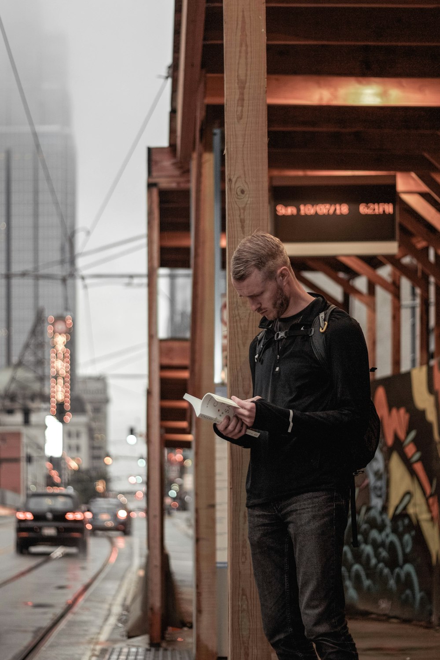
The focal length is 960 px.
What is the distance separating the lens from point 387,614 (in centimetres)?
945

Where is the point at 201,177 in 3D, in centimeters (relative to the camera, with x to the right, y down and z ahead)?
(-15, -124, 779)

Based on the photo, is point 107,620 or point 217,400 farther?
point 107,620

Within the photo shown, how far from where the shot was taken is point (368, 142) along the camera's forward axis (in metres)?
8.97

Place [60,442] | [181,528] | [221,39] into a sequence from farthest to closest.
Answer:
1. [60,442]
2. [181,528]
3. [221,39]

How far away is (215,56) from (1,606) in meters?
7.76

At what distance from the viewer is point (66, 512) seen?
76.2 ft

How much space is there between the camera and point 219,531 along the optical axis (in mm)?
7555

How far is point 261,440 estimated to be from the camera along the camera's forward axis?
3383 millimetres

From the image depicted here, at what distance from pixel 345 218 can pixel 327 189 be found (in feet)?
1.05

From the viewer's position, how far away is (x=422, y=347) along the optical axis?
12.6 metres

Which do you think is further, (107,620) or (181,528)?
(181,528)

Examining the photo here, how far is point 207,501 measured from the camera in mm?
7309

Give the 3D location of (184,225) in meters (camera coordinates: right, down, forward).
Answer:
(-0.47, -1.37, 12.62)

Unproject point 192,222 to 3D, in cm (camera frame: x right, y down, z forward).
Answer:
(-24, -96, 860)

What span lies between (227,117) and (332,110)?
436 cm

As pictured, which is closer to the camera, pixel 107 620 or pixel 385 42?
pixel 385 42

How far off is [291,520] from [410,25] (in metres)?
4.89

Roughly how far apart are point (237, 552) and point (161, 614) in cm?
565

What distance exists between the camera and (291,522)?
3.32m

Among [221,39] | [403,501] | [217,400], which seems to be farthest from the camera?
[403,501]

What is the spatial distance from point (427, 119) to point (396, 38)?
1.63 metres

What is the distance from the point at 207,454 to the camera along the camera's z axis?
7.27 meters
